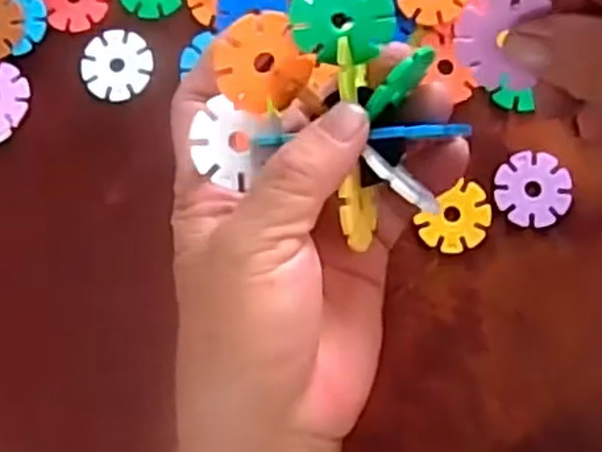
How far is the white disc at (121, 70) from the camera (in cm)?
36.0
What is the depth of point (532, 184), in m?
0.342
